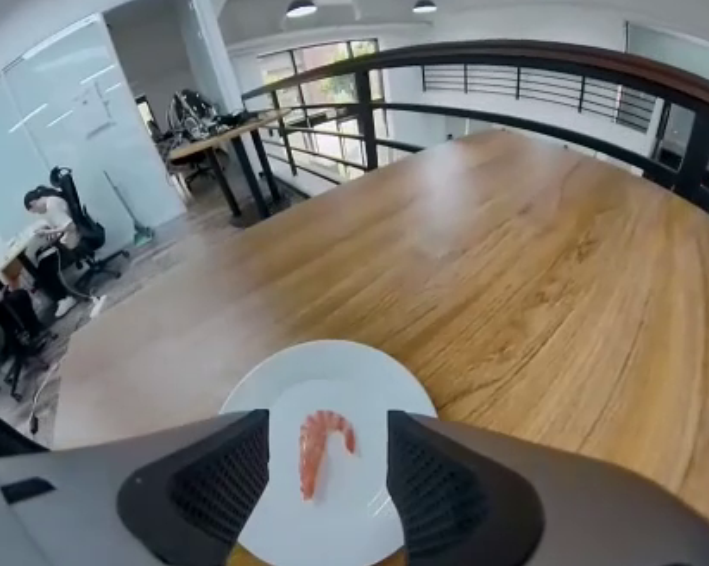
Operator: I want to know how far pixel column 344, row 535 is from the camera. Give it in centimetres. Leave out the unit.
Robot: 10.7
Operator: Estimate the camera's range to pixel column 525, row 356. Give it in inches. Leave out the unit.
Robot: 6.6
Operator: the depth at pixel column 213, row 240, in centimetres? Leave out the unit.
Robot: 175.0
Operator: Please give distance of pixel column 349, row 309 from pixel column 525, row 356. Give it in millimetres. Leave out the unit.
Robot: 141
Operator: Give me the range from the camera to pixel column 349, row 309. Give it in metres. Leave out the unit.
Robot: 0.223
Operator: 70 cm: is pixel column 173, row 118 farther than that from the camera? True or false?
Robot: True.
